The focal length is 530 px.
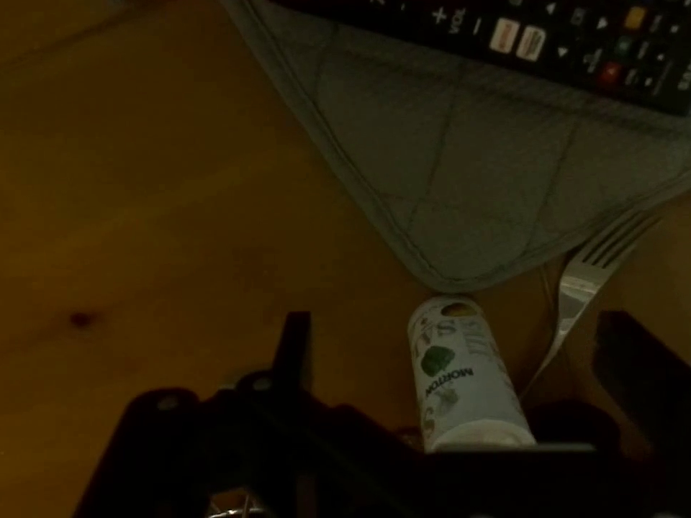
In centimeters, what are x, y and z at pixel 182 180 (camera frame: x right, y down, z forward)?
(-7.4, -3.6, 24.3)

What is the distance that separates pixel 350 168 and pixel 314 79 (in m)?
0.04

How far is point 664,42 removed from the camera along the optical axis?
0.19 meters

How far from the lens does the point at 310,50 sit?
0.21m

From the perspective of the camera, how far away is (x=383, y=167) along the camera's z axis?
0.770ft

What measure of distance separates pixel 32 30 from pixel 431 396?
0.722 ft

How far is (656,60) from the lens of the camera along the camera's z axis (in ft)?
0.64

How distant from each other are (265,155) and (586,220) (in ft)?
0.50

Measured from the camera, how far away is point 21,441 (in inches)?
12.28

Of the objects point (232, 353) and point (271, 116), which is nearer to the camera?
point (271, 116)

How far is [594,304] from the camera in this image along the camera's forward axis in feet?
0.90

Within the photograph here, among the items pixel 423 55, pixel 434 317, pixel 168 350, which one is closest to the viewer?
pixel 423 55

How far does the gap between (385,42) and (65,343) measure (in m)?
0.22

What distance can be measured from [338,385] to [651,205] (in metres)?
0.18

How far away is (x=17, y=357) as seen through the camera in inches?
11.25

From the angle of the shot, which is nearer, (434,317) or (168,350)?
(434,317)

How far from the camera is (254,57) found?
0.22 m

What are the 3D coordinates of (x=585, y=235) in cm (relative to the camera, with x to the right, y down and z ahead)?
(11.5, -1.1, 25.1)

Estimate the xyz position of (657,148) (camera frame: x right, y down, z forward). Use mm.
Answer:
(138, -49, 230)

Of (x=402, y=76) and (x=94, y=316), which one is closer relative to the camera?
(x=402, y=76)

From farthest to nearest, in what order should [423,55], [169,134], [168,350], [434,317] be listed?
[168,350] > [434,317] > [169,134] > [423,55]

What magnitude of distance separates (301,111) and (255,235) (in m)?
0.06

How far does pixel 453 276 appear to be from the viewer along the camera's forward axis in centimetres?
26.0
